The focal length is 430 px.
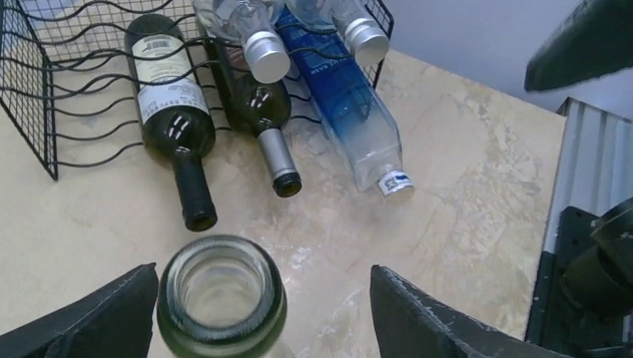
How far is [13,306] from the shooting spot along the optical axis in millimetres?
360

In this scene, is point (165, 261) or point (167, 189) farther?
point (167, 189)

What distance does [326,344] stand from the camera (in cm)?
38.4

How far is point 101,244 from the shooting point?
0.408 meters

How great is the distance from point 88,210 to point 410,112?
40.8 cm

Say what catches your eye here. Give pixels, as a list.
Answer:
- black wire wine rack (55, 72)

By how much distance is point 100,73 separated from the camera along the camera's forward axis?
0.546 metres

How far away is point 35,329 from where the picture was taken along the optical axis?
0.085 metres

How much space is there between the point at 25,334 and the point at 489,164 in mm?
539

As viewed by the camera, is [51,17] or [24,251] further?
[51,17]

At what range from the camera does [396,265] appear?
444mm

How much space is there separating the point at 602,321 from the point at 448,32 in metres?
0.410

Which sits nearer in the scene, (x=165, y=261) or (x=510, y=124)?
(x=165, y=261)

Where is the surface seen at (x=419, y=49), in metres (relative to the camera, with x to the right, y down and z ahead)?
(0.152, -0.191, 0.666)

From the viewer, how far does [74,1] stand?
0.631 metres

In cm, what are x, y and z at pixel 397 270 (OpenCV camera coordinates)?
(8.1, 9.3, 44.0)

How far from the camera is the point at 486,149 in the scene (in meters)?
0.561

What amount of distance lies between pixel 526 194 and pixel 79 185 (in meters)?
0.509
